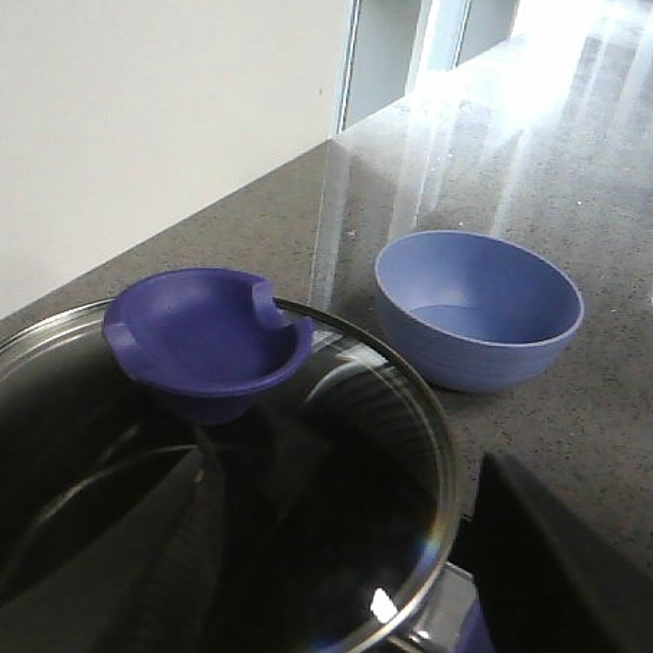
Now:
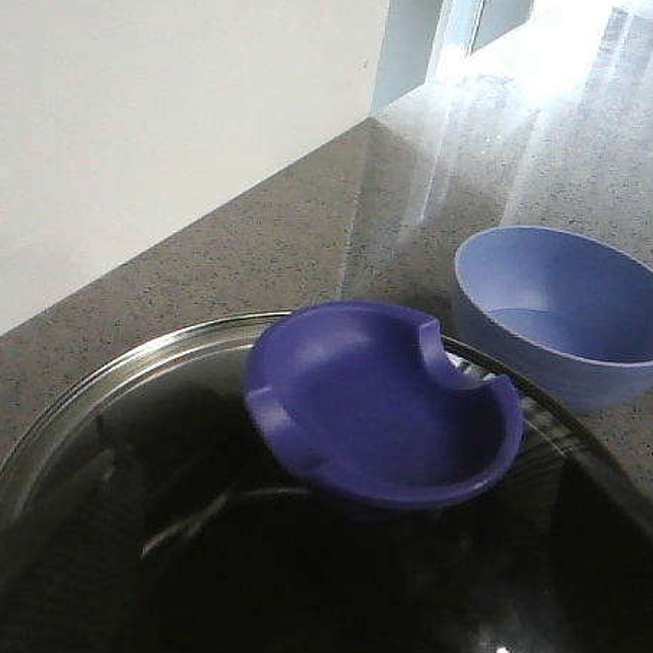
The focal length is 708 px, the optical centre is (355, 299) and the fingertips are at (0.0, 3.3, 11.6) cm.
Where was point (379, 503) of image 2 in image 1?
[189, 393]
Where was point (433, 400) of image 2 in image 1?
[257, 337]
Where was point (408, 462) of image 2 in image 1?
[223, 371]
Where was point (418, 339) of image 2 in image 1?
[252, 295]
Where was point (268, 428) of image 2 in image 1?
[120, 347]
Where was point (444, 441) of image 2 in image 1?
[257, 359]
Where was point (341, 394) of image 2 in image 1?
[186, 331]
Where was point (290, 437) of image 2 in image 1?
[133, 352]
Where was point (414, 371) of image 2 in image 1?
[247, 318]
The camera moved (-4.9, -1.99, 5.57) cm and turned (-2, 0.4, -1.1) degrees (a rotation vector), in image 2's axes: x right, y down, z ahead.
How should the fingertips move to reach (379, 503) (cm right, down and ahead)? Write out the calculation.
Same point in image 1: (189, 393)
Lens distortion: small
Corrected for the turn = (189, 393) rotated by (2, -0.4, 1.1) degrees = (183, 365)
Shift in x = 183 - 379 = -196 px
Pixels from centre = 183 - 355 = -172 px
Depth = (focal length × move right - pixels from centre × move ahead) / shift = (708 × (-4.9) - (-172) × 5.57) / (-196) = (-3469.2 - (-958.04)) / (-196) = -2511.16 / (-196) = 12.8 cm
Right of the camera = (x - centre x) × depth / focal length = (379 - 355) × 12.8 / 708 = 0.4 cm
Down from the camera = (y - centre y) × depth / focal length = (503 - 299) × 12.8 / 708 = 3.7 cm
From the fingertips = (right, down, depth) - fingertips = (0.4, 3.7, 12.8) - (0.0, 3.3, 11.6) = (0.4, 0.4, 1.2) cm
Between the fingers? maybe
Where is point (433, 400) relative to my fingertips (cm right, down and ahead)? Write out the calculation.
Same point in image 1: (257, 337)
Lens distortion: small
Corrected for the turn = (257, 337) rotated by (2, -0.4, 1.1) degrees = (252, 310)
Shift in x = 252 - 433 = -181 px
Pixels from centre = 252 - 355 = -103 px
Depth = (focal length × move right - pixels from centre × move ahead) / shift = (708 × (-4.9) - (-103) × 5.57) / (-181) = (-3469.2 - (-573.71)) / (-181) = -2895.49 / (-181) = 16.0 cm
Right of the camera = (x - centre x) × depth / focal length = (433 - 355) × 16.0 / 708 = 1.8 cm
Down from the camera = (y - centre y) × depth / focal length = (400 - 299) × 16.0 / 708 = 2.3 cm
From the fingertips = (right, down, depth) - fingertips = (1.8, 2.3, 16.0) - (0.0, 3.3, 11.6) = (1.8, -1.0, 4.4) cm
Between the fingers? no
